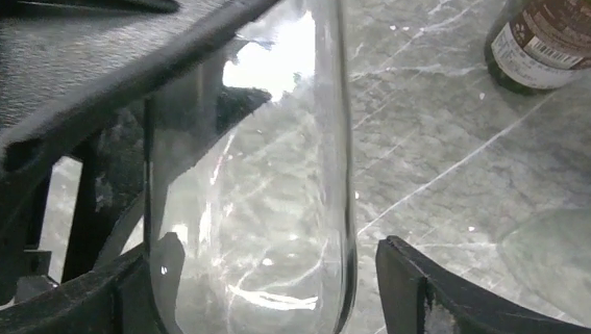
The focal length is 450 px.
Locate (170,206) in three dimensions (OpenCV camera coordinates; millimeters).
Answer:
(-35, 11, 126)

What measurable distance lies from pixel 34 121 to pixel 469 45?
14.04 inches

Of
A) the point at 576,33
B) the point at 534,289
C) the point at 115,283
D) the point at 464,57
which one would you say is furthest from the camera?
the point at 464,57

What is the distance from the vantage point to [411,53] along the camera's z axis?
38.4 cm

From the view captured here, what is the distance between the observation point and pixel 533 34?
0.266 metres

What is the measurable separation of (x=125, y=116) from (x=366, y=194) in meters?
0.248

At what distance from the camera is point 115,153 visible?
17.0 cm

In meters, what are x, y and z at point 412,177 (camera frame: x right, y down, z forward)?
(0.097, 0.009, 0.375)

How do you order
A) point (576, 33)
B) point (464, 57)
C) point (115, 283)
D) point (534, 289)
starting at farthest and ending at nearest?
point (464, 57)
point (534, 289)
point (576, 33)
point (115, 283)

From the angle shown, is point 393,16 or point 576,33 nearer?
point 576,33

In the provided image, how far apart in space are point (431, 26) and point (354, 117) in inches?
3.86

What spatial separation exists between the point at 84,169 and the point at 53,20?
77mm

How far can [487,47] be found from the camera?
0.352 m

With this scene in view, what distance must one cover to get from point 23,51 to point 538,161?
36.1 centimetres

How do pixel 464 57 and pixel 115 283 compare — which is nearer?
pixel 115 283

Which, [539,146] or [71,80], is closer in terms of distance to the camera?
[71,80]

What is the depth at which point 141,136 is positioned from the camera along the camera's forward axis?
169 millimetres

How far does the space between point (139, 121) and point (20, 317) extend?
0.103 m

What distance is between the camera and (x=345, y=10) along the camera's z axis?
15.65 inches

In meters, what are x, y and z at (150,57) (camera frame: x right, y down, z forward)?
(-0.033, -0.025, 0.103)

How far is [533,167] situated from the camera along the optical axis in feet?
1.177

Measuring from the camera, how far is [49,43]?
105 mm

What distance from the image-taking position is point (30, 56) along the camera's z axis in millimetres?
105
